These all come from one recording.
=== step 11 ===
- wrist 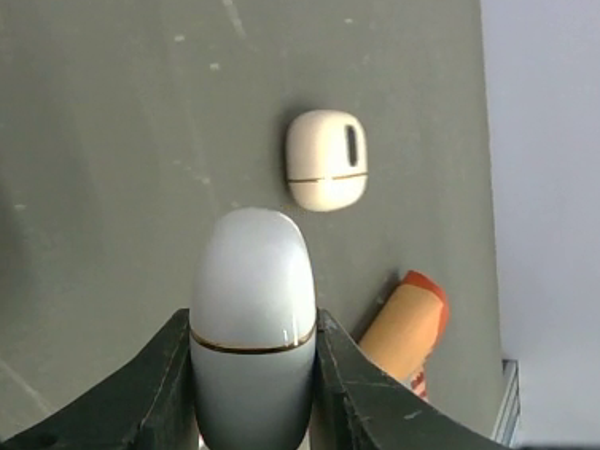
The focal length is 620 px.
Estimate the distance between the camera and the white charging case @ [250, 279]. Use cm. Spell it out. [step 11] eleven centimetres
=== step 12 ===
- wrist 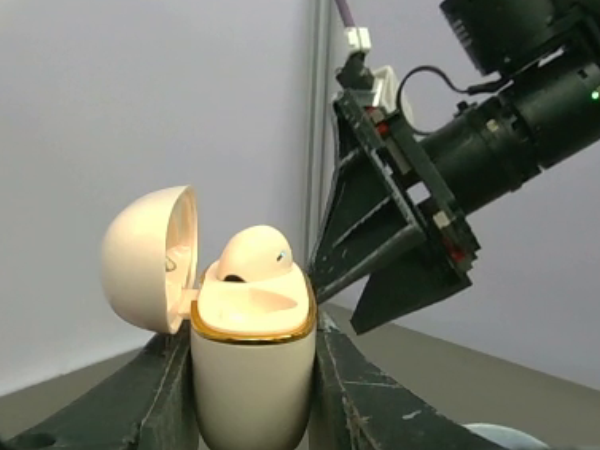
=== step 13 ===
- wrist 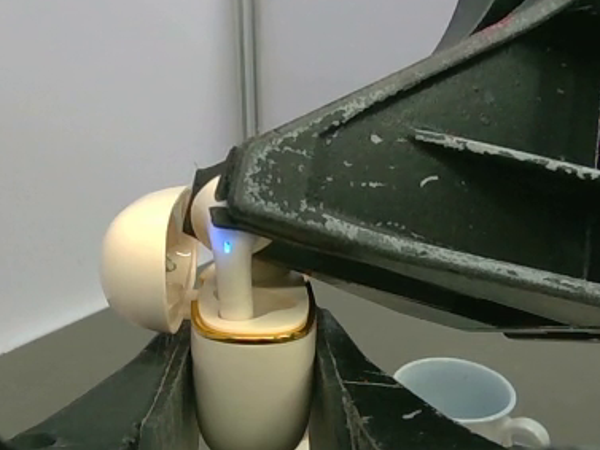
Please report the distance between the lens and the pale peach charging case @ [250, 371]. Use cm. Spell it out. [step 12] eleven centimetres
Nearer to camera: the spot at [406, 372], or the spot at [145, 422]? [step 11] the spot at [145, 422]
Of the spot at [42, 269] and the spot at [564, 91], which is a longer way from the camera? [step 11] the spot at [564, 91]
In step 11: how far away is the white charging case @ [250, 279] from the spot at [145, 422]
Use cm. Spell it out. three centimetres
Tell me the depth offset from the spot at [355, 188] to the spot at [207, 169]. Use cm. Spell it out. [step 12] fifty-four centimetres
